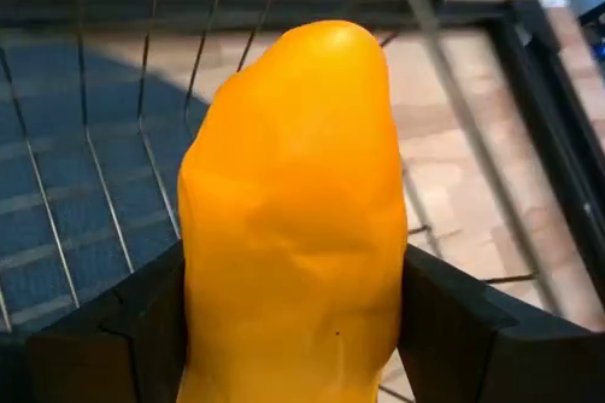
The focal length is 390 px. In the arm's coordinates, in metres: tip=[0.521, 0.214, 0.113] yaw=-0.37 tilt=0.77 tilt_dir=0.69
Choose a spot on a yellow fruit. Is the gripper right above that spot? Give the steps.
Yellow fruit: pixel (293, 215)
Going straight down, the gripper lands at: (282, 257)
Gap right in the picture ~ -0.016 m, ignoring height (the point only appears right of the landing spot because of the viewpoint)
Gap up in the picture ~ 0.003 m
Picture right, in the arm's axes = (cos(yaw), sin(yaw)) = (cos(-0.37), sin(-0.37)) = (0.932, -0.362)
Picture up, in the arm's axes = (-sin(yaw), cos(yaw)) = (0.362, 0.932)
Move = gap right * picture right + gap up * picture up = -0.016 * (0.932, -0.362) + 0.003 * (0.362, 0.932) = (-0.014, 0.009) m
Target = tip + move = (0.521, 0.214) + (-0.014, 0.009) = (0.507, 0.223) m
Distance to move = sqrt((-0.014)**2 + 0.009**2) = 0.017 m
Lined up (within 0.02 m)? 0.017 < 0.02, so yes
